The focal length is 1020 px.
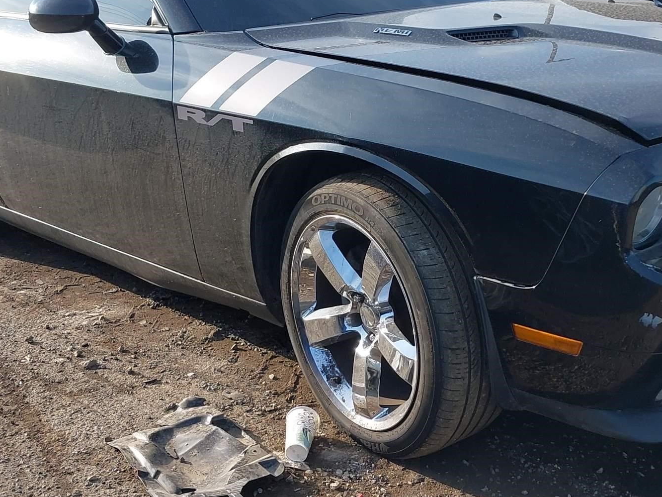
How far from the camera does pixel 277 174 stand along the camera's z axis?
2891 mm

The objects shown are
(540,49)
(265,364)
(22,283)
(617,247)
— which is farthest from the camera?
(22,283)

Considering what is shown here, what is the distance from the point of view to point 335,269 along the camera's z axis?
9.17 feet

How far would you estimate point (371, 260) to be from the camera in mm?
2657

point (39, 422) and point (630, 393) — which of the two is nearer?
point (630, 393)

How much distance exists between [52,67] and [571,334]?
219 cm

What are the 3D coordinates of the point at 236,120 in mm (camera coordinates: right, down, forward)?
(-269, -369, 2936)

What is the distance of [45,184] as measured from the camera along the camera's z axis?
3.85 metres

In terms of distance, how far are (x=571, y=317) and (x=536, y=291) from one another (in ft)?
0.32

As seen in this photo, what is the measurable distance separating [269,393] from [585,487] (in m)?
1.05

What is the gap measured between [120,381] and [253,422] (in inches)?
22.8

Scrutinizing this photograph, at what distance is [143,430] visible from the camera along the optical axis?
120 inches

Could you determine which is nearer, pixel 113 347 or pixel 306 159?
pixel 306 159

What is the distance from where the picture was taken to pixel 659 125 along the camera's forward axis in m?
2.20

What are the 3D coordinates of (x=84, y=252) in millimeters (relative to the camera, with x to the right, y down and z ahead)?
(-928, 15, 3921)

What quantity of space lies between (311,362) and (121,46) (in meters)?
1.20

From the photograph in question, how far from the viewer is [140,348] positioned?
3646 mm

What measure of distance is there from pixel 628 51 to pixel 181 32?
140cm

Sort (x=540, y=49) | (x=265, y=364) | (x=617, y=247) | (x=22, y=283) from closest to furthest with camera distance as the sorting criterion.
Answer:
(x=617, y=247) < (x=540, y=49) < (x=265, y=364) < (x=22, y=283)

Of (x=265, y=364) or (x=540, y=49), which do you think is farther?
(x=265, y=364)

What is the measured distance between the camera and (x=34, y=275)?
4.48m

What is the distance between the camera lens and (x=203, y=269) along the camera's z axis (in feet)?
10.7

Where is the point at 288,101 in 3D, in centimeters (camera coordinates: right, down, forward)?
(-12, -41, 281)
